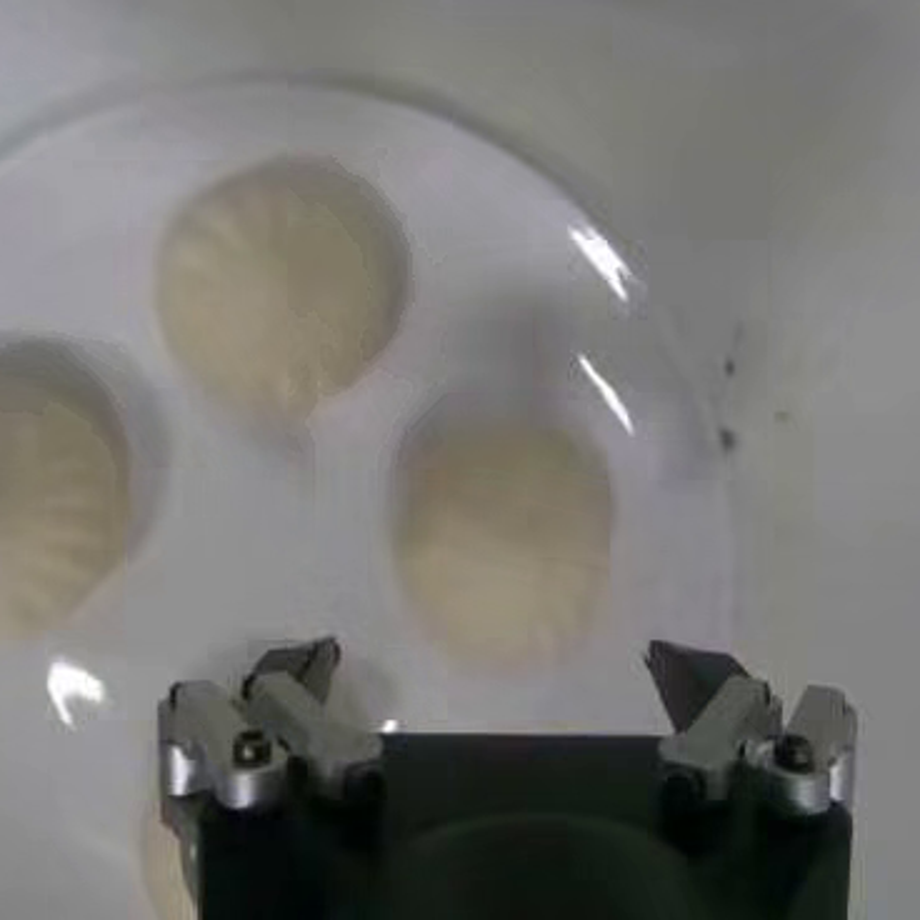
Set the gripper width for the baozi @ <506, 533>: how wide is it? Around 8.3 centimeters, I'd say.
Could you estimate how far the baozi @ <506, 533> is from the camera? Somewhere near 30.6 centimeters.
